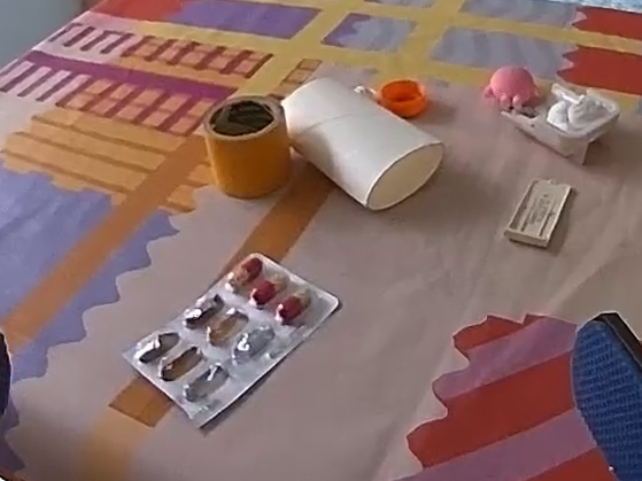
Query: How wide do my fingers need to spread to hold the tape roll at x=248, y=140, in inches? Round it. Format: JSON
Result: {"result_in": 2}
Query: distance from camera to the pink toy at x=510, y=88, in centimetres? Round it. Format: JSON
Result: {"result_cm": 44}
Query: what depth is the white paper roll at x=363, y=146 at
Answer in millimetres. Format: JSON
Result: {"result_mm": 386}
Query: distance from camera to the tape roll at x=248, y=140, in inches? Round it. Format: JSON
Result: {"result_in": 15}
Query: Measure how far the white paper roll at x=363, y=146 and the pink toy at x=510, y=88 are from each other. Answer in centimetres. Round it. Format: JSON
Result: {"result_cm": 12}
